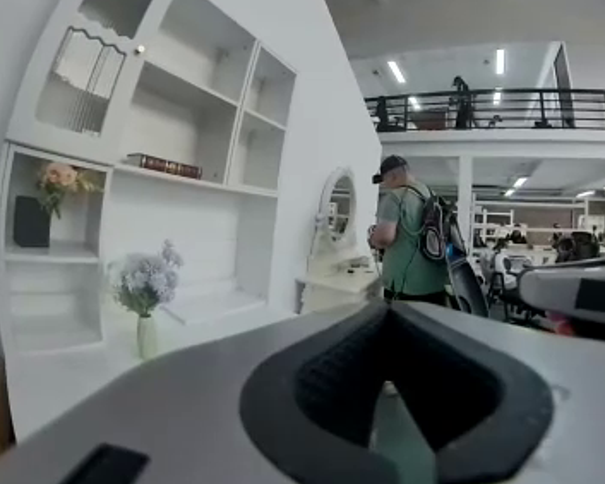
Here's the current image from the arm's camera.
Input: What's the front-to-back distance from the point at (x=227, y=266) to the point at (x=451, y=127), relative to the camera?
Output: It's 8.4 ft farther away.
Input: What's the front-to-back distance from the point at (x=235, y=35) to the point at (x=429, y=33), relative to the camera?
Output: It's 8.6 ft farther away.
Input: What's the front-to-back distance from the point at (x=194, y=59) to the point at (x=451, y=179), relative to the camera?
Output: It's 12.3 ft farther away.
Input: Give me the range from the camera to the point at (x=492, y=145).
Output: The point at (x=492, y=145) sits about 11.1 ft away.
